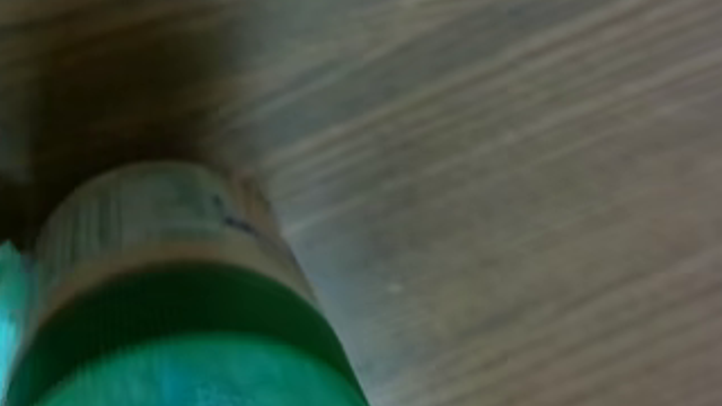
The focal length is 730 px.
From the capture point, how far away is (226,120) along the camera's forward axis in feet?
0.588

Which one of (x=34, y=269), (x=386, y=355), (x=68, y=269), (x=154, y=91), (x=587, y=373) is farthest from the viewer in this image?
(x=587, y=373)

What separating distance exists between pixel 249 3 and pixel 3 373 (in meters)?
0.105

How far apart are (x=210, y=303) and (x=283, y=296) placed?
0.015 meters

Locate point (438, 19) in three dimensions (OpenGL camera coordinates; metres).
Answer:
(0.018, 0.045, -0.188)

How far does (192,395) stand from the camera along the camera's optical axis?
4.24 inches

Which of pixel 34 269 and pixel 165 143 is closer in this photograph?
pixel 34 269

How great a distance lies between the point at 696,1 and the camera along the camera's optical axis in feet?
0.685

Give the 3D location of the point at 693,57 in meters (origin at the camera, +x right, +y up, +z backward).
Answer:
(0.085, 0.038, -0.215)

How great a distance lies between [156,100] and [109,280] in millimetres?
66

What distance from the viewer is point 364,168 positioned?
0.644 ft

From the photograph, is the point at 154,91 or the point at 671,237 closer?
the point at 154,91

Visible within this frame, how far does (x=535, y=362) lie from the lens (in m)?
0.241

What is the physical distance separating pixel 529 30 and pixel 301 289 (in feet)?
0.328

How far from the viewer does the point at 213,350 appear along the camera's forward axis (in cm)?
10.7

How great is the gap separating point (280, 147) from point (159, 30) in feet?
0.138

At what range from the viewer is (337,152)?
0.192m

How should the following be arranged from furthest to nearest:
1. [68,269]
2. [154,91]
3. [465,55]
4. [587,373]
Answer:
[587,373] > [465,55] > [154,91] > [68,269]

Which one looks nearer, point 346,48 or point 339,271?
point 346,48

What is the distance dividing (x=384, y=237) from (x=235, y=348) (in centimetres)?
10.3

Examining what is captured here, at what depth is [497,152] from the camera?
0.207 m

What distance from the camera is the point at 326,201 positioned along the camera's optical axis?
197mm

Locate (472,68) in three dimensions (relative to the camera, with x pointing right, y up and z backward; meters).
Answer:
(0.027, 0.034, -0.196)
